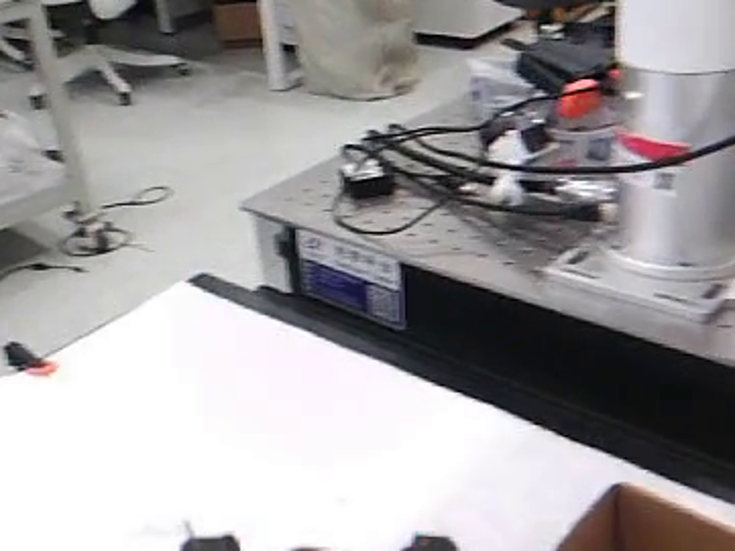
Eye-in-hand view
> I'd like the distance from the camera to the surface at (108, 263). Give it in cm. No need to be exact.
Close to 267 cm.
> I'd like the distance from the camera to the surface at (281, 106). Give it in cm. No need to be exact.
Close to 366 cm.
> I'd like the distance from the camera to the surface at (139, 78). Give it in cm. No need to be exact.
Close to 409 cm.
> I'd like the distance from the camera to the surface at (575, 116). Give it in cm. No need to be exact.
Close to 89 cm.
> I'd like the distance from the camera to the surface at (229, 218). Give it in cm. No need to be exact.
Close to 285 cm.
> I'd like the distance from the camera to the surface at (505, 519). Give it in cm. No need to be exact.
Close to 63 cm.
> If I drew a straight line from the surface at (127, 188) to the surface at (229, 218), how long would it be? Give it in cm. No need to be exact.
I get 45 cm.
